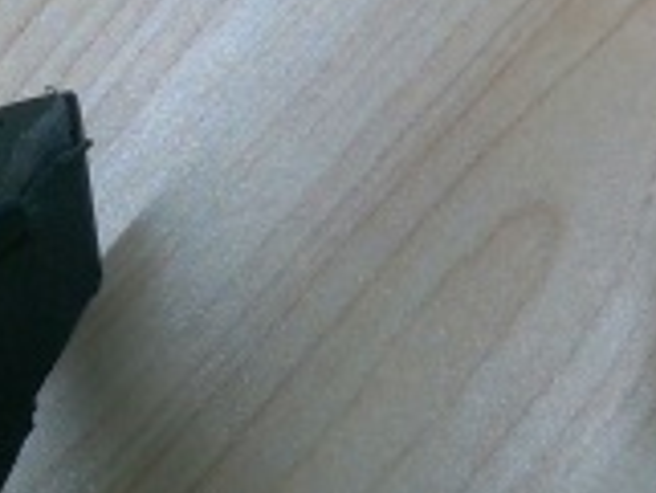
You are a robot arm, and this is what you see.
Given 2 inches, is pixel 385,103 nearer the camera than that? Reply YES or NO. NO.
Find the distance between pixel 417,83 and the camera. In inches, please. The camera is 4.3 inches from pixel 417,83.
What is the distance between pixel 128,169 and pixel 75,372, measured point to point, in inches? That's roughly 1.0 inches.
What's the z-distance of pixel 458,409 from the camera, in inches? About 3.8 inches from the camera.
